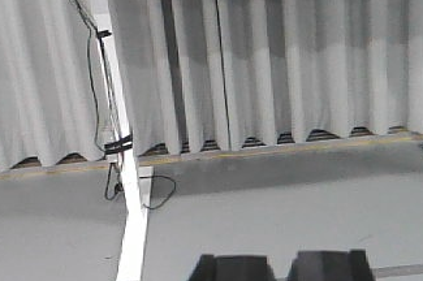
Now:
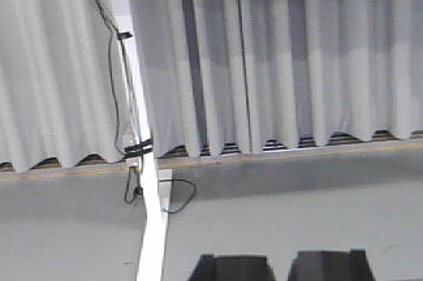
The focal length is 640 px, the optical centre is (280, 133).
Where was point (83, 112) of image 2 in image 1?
[64, 111]
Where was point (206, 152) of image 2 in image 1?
[186, 150]
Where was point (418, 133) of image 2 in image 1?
[394, 128]
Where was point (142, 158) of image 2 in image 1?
[122, 154]
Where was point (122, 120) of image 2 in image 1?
[102, 117]
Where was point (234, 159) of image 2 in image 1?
[214, 156]
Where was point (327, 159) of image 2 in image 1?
[305, 155]
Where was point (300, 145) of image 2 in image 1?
[278, 141]
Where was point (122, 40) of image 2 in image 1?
[101, 39]
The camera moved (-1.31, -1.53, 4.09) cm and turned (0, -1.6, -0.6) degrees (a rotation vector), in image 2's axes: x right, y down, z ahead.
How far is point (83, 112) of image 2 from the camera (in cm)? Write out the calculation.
Match in image 1: (64, 111)
Lens distortion: small
With the camera's turn undone = (64, 111) rotated by (0, 1.6, 0.6) degrees = (84, 109)
Shift in y = 109 - 112 = -3 px, too small to triangulate
Depth by eye ~ 225.8 cm
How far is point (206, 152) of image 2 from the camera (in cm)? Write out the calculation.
Match in image 1: (186, 150)
Lens distortion: small
With the camera's turn undone = (186, 150) rotated by (0, 1.6, 0.6) degrees = (204, 149)
Shift in y = 149 - 152 = -3 px, too small to triangulate
Depth by eye ~ 230.2 cm
